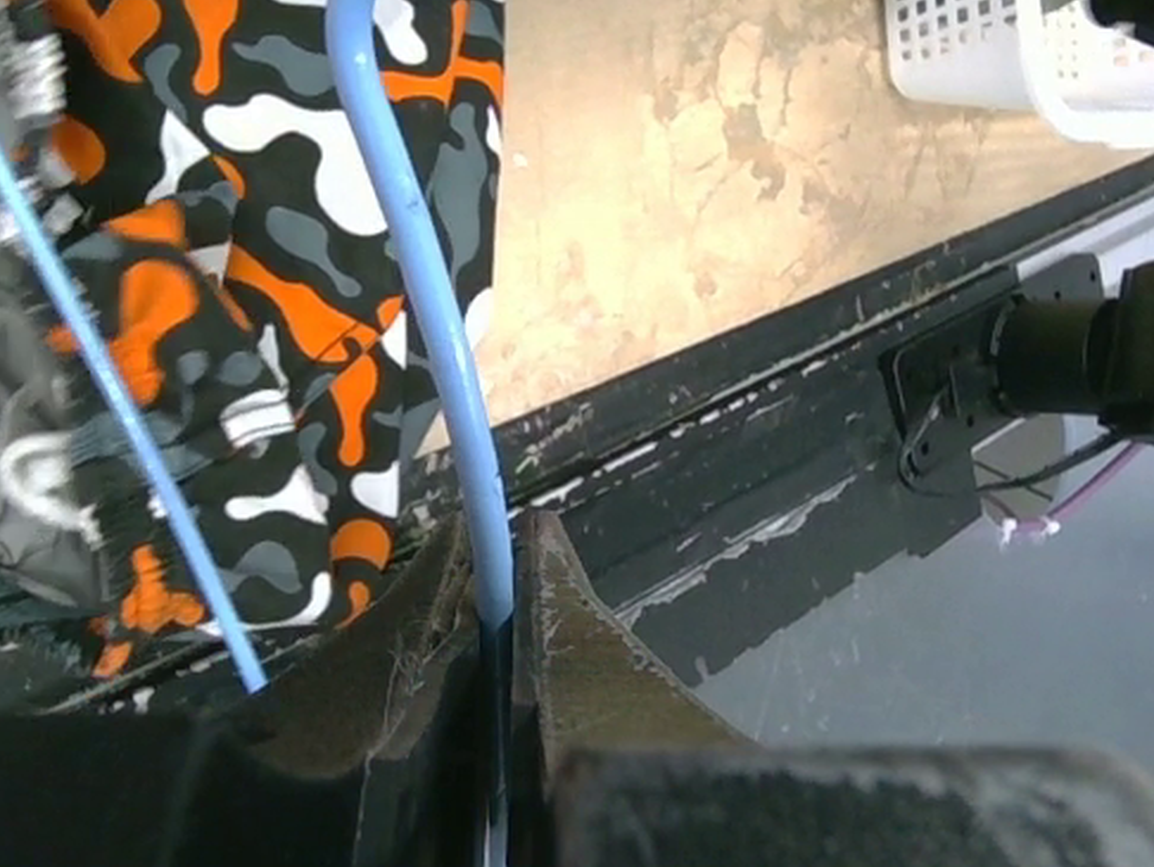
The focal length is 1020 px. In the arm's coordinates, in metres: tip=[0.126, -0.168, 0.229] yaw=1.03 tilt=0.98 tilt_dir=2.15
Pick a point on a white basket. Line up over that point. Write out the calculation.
White basket: pixel (996, 55)
Going straight down, the gripper lands at: (234, 462)
Error right in the picture ≈ 0.326 m
Error up in the picture ≈ 0.163 m
Picture right, in the arm's axes = (cos(yaw), sin(yaw)) = (cos(1.03), sin(1.03)) = (0.515, 0.857)
Picture up, in the arm's axes = (-sin(yaw), cos(yaw)) = (-0.857, 0.515)
Move = error right · picture right + error up · picture up = 0.326 · (0.515, 0.857) + 0.163 · (-0.857, 0.515) = (0.028, 0.363) m
New position = tip + move = (0.126, -0.168) + (0.028, 0.363) = (0.154, 0.195) m
Distance to move = √(0.028² + 0.363²) = 0.364 m
Lined up before the move (within 0.02 m)? 0.364 ≥ 0.02, so no
